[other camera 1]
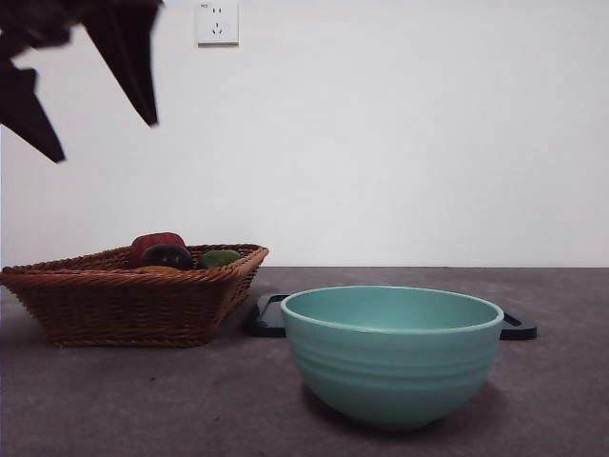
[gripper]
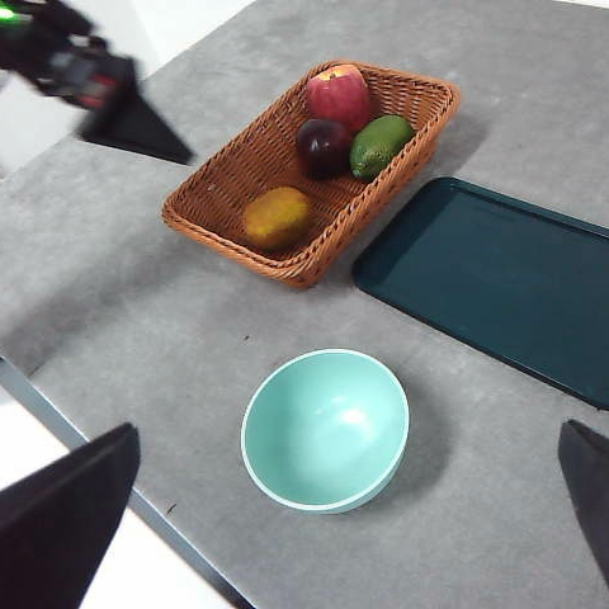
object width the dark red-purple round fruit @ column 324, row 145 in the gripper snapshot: 0.053 meters
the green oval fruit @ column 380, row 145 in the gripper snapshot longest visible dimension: 0.073 meters
